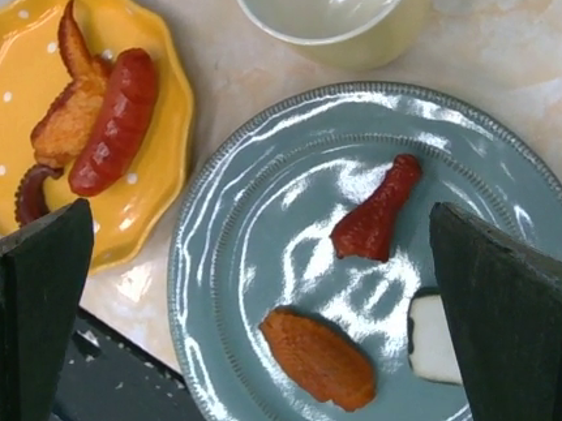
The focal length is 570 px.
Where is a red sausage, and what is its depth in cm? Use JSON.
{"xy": [121, 124], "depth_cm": 32.8}
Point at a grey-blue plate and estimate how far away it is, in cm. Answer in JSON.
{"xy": [295, 170], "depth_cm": 31.3}
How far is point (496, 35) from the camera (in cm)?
29.6
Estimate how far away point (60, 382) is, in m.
0.361
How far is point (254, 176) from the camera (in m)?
0.317
